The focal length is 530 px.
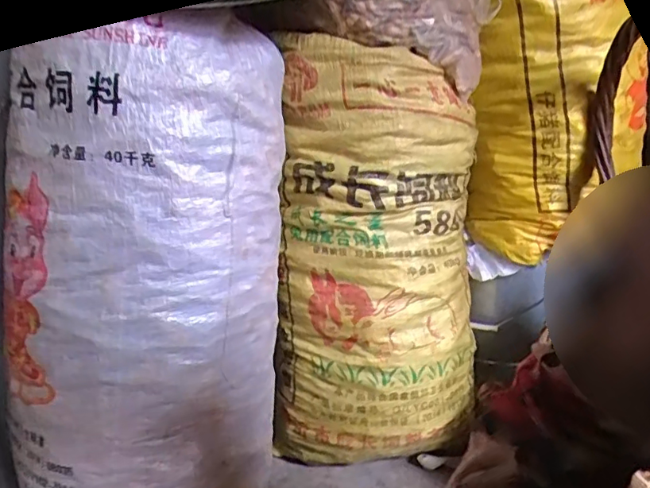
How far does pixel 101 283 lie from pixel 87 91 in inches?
8.43

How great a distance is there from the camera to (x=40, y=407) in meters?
0.654

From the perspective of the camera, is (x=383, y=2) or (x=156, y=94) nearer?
(x=156, y=94)

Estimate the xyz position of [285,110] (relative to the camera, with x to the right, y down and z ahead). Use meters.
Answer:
(-0.059, -0.200, 0.796)

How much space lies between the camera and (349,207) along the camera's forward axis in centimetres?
80.8

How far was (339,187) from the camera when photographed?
79.7cm

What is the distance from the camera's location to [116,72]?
1.849 feet

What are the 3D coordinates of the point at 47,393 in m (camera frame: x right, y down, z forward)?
(-0.339, 0.183, 0.650)

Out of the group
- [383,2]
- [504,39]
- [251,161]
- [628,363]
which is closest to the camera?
[628,363]

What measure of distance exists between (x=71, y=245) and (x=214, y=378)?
23.4 cm

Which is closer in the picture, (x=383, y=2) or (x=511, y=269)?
(x=383, y=2)

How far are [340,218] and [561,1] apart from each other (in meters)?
0.512

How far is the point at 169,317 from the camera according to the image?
2.074 feet

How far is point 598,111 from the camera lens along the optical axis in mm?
905

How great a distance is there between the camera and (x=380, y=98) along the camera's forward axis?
0.757m

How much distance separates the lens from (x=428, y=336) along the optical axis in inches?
33.86

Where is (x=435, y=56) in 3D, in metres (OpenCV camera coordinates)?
(0.164, -0.281, 0.795)

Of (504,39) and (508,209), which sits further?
(508,209)

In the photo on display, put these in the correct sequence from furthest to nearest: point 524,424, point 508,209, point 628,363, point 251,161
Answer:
point 508,209, point 251,161, point 524,424, point 628,363

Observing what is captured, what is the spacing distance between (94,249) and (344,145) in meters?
0.361

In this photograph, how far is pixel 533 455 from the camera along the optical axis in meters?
0.306

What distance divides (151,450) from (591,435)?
0.518 meters

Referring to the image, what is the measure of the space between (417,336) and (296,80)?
17.20 inches
